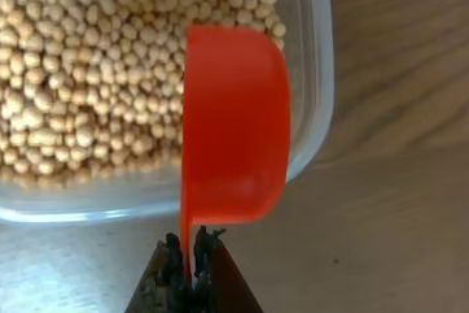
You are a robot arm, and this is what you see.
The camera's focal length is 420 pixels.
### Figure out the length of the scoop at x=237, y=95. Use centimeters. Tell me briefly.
In real life, the scoop at x=237, y=95 is about 4.9 cm long.

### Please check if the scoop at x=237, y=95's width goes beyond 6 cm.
no

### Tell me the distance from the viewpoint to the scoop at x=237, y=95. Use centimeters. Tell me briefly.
Seen from the camera, the scoop at x=237, y=95 lies at a depth of 9.8 cm.

